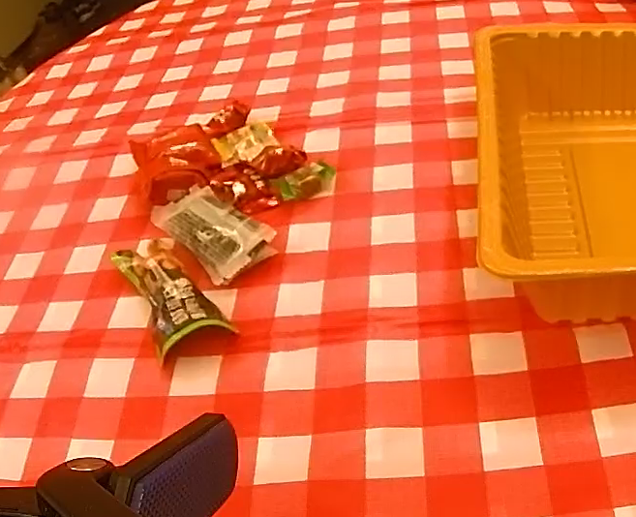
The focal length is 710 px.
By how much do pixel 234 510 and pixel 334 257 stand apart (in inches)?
7.02

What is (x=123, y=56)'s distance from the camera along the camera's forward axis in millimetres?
767

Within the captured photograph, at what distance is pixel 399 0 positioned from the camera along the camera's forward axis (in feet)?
2.478

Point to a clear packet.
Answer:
[215,233]

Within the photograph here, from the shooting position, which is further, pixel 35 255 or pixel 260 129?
pixel 260 129

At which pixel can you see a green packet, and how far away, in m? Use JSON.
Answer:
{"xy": [174, 301], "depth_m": 0.422}

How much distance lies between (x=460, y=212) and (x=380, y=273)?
7.1cm

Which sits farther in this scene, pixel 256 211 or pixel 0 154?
pixel 0 154

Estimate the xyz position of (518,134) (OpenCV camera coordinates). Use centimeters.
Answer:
(14.4, -9.1, 50.5)

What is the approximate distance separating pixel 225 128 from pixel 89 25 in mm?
2810

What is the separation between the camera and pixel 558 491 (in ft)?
0.983

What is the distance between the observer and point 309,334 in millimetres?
403

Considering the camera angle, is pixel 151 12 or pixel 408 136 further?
pixel 151 12

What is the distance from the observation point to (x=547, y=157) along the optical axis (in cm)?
48.8

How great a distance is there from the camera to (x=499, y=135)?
1.383 ft

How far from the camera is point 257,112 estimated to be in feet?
1.994

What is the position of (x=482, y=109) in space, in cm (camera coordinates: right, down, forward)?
(9.9, -9.1, 42.7)

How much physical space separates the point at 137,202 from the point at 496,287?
0.282 metres

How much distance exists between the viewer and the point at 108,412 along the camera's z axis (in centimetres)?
38.9
